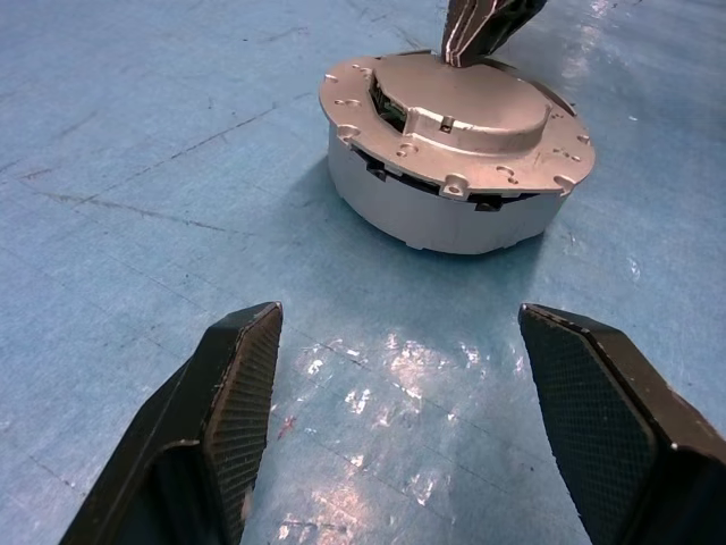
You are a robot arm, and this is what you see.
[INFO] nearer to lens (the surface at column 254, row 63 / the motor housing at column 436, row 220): the motor housing at column 436, row 220
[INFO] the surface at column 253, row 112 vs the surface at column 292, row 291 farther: the surface at column 253, row 112
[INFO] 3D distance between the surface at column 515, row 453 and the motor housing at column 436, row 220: 7 centimetres
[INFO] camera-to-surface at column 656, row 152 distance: 21 centimetres
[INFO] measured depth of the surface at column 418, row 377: 13 centimetres
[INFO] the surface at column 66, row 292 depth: 13 centimetres
